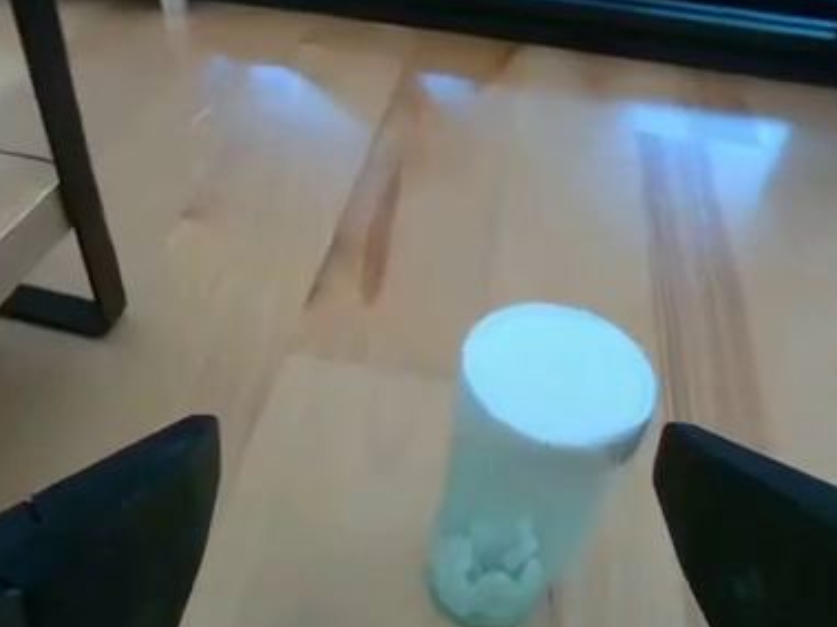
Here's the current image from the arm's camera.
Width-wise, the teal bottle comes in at 23 millimetres.
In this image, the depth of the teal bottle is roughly 94 millimetres.
